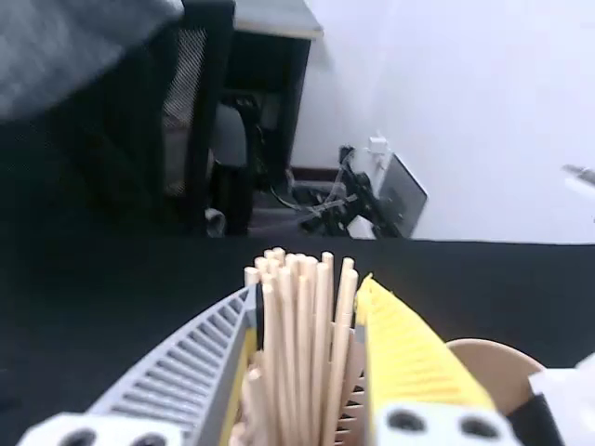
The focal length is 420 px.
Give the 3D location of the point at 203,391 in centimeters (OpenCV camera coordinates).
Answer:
(-1.7, 3.5, 8.5)

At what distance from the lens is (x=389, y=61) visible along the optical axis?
1.432m

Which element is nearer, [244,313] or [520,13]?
[244,313]

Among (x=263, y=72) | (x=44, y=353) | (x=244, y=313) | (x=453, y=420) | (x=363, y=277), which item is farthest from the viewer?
(x=263, y=72)

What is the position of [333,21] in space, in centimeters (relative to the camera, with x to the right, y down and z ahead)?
(15.6, -66.9, 144.7)

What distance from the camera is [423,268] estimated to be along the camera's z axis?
0.502 meters

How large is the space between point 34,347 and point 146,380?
1.091 ft

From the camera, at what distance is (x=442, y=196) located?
1181 millimetres

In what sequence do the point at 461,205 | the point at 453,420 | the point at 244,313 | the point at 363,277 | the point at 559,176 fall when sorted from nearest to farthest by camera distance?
the point at 453,420
the point at 244,313
the point at 363,277
the point at 559,176
the point at 461,205

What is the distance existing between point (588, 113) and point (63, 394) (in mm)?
894

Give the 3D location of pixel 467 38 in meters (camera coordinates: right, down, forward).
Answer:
(0.449, -0.448, 1.061)

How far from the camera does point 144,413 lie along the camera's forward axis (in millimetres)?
78

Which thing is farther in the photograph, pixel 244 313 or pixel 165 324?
pixel 165 324

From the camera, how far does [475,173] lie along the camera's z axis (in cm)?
104.8

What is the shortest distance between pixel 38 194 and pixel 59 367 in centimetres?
25.9

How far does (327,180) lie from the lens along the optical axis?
177.8cm

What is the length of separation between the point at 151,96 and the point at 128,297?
253 millimetres

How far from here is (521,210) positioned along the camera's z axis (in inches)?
36.00

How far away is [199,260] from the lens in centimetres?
46.0

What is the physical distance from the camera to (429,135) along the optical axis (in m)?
1.234

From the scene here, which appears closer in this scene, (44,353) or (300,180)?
(44,353)

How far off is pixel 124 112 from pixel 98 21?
0.200 meters

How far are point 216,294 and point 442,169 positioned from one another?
0.933 metres
